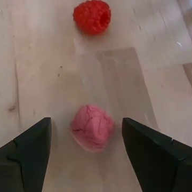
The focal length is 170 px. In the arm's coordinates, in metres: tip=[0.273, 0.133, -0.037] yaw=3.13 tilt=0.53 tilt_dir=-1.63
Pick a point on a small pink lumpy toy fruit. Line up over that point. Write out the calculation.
Small pink lumpy toy fruit: at (91, 128)
Where the gripper would land: (91, 125)
Offset right in the picture: about -0.003 m
Offset up in the picture: about -0.002 m
Picture right, in the arm's axes = (cos(yaw), sin(yaw)) = (cos(3.13), sin(3.13)) = (-1.000, 0.012)
Picture up, in the arm's axes = (-sin(yaw), cos(yaw)) = (-0.012, -1.000)
Move = offset right * picture right + offset up * picture up = -0.003 * (-1.000, 0.012) + (-0.002) * (-0.012, -1.000) = (0.003, 0.002) m
Goal = tip + move = (0.273, 0.133) + (0.003, 0.002) = (0.276, 0.135) m
Length of the move = sqrt(0.003^2 + 0.002^2) = 0.004 m
Lined up to begin with (within 0.02 m)? 0.004 < 0.02, so yes
